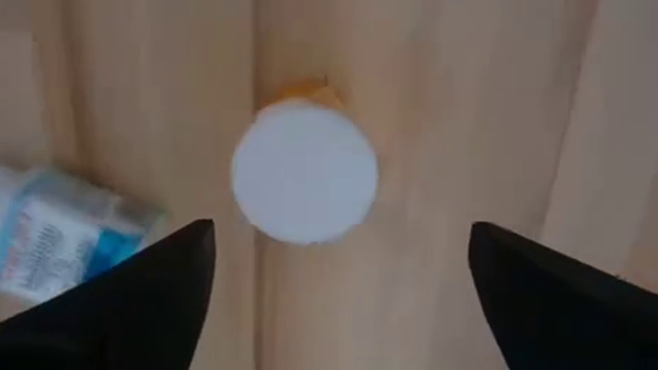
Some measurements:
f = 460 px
How far is pixel x=607, y=283 from me, looking through this camera in mm? Number only.
76
How far off is pixel x=302, y=363 from whoever took this picture in mm? Number only.
253
camera to pixel x=126, y=345 distance pls
I need it in mm. Number only.
63
In this picture, how far from the camera is pixel x=176, y=92 in mm? Number only.
193
